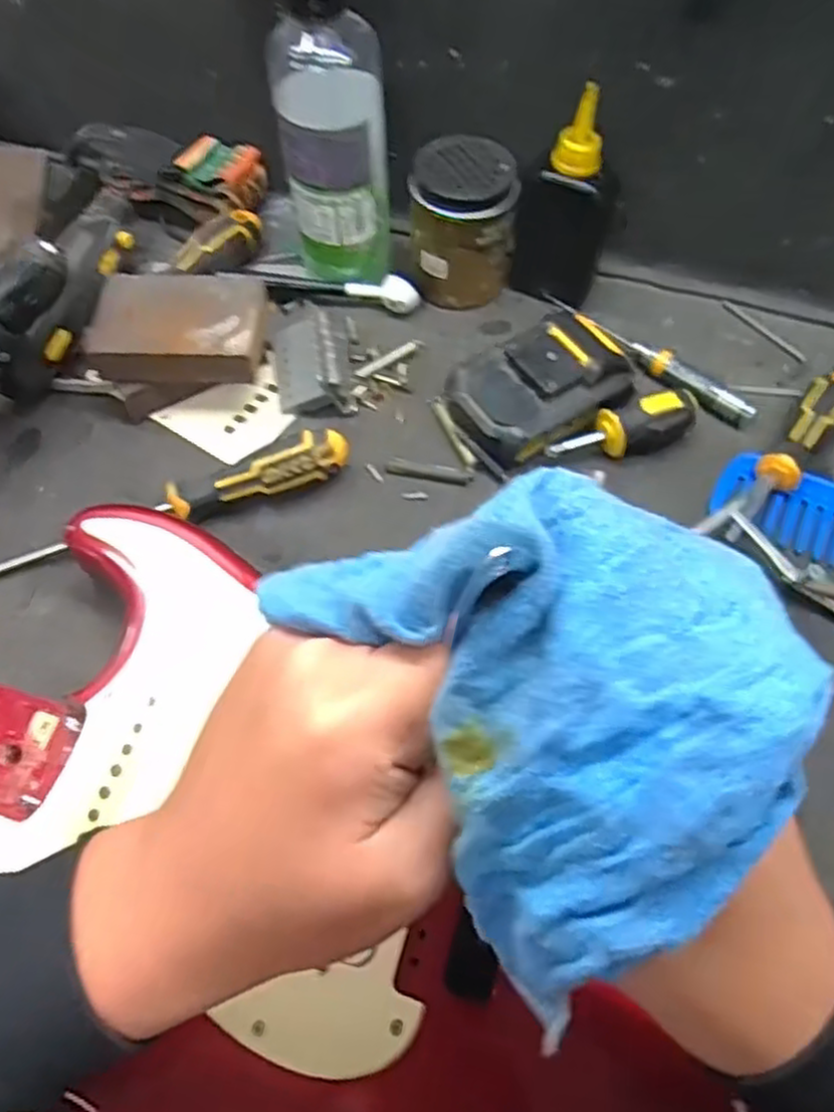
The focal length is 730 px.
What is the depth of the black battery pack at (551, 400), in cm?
47.1
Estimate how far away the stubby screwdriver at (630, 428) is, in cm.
45.6
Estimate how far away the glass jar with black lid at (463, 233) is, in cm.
51.0
